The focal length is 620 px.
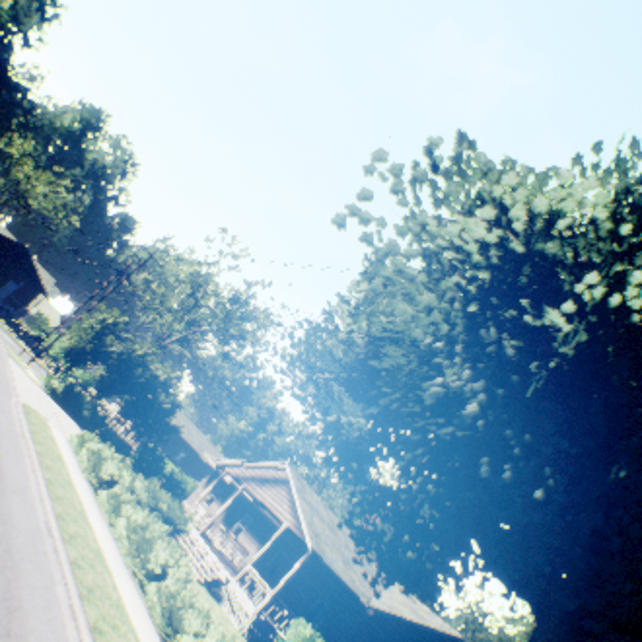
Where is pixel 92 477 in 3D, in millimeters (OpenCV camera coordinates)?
(-9274, 6344, 24642)

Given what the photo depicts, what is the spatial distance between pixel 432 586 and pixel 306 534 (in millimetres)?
22874

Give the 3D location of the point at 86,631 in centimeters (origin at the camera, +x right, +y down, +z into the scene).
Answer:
(-431, 568, 1115)

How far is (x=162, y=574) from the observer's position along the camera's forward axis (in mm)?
17501

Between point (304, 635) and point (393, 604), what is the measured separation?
823cm

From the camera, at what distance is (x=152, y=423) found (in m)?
44.3

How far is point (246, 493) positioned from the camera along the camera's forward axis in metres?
39.4

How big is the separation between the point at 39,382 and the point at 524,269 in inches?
1384

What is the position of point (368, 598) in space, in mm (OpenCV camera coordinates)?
(2120, 12796, 28822)

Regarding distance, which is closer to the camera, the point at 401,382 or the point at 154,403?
the point at 401,382

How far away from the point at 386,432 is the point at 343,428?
3.75 m

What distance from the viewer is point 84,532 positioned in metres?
17.0

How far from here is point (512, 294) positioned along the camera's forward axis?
12.8m

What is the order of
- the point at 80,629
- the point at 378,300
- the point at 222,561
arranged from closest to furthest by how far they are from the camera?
the point at 80,629 < the point at 378,300 < the point at 222,561

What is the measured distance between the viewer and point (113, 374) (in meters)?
41.7

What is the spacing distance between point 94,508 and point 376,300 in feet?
38.9

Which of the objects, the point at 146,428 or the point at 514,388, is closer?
the point at 514,388

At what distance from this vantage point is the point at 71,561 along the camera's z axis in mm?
13794

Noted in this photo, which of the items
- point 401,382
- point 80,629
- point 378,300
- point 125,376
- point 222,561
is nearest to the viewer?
point 80,629

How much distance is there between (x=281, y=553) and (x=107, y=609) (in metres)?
26.0

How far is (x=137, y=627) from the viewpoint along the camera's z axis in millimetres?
13968

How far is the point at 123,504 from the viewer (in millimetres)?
21652
